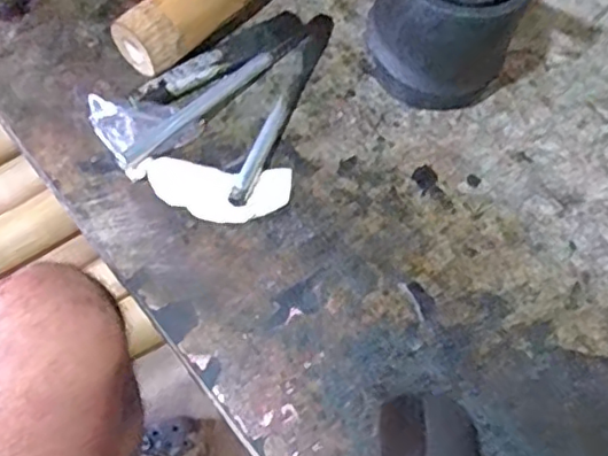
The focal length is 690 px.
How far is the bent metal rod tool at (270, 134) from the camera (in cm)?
53.0
